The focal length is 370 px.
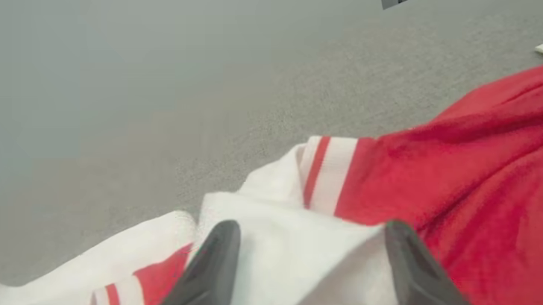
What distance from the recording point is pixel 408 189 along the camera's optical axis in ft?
0.42

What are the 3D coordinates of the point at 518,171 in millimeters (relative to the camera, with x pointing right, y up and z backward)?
(86, -6, -119)

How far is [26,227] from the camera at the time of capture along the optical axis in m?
0.30

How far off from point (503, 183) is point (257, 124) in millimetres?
174

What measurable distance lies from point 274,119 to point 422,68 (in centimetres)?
10.4

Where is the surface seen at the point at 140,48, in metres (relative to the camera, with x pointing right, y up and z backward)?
(-0.202, 0.162, -0.616)

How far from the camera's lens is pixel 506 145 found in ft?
0.42

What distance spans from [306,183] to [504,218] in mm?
68

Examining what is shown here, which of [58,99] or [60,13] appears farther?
[58,99]

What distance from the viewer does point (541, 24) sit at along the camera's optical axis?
22.0cm

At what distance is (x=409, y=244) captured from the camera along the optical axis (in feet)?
0.27

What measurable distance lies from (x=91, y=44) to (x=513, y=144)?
0.61m

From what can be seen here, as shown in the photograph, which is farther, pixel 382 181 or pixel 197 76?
pixel 197 76

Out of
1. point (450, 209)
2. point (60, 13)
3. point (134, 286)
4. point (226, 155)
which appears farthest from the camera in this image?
point (60, 13)

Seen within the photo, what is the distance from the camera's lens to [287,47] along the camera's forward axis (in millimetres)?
650

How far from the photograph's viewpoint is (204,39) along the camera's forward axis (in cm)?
62.4

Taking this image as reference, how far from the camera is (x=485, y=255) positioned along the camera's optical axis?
0.367 feet

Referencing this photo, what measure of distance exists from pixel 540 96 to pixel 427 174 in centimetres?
5.1

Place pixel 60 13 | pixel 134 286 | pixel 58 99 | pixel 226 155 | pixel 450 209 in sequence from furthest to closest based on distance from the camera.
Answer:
pixel 58 99
pixel 60 13
pixel 226 155
pixel 134 286
pixel 450 209

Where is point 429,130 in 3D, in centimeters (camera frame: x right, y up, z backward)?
(5.9, 0.9, -13.5)

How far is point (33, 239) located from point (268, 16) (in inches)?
18.54

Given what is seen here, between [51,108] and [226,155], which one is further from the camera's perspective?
[51,108]

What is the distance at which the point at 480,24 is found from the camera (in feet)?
0.81
